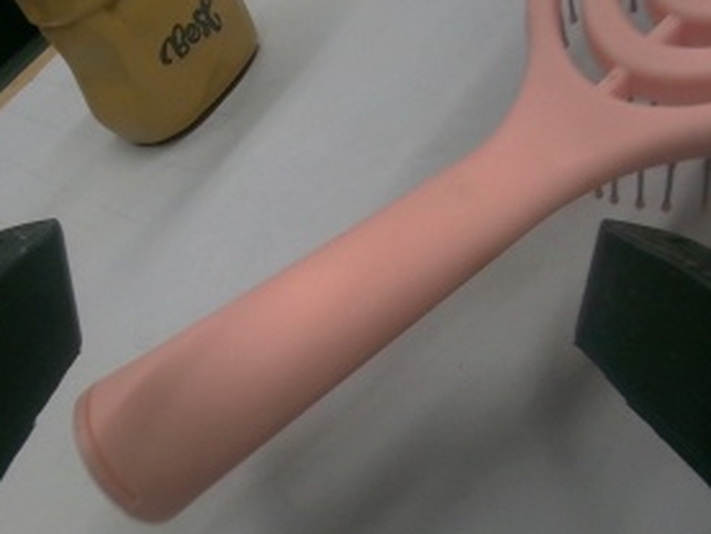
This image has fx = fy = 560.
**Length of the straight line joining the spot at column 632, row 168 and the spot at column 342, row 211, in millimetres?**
Around 95 millimetres, point to point.

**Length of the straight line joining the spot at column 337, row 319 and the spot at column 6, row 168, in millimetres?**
Around 280 millimetres, point to point.

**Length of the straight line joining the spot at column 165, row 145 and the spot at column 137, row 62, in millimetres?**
Around 40 millimetres, point to point.

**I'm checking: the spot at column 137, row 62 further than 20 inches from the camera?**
No

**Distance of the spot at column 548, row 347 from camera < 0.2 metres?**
Yes

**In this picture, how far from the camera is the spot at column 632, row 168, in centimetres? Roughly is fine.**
Somewhere near 9 centimetres.

